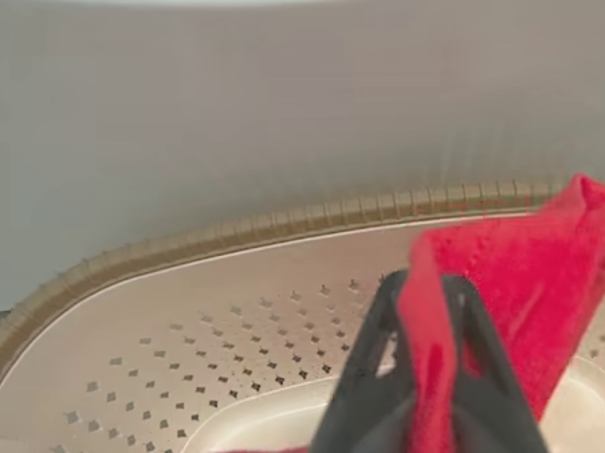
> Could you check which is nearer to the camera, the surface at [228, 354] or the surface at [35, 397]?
the surface at [35, 397]
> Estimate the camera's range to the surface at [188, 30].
16.6cm
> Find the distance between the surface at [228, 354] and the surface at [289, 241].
8.2cm
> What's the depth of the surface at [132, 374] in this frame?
27.7cm
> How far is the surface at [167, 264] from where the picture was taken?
23.6cm
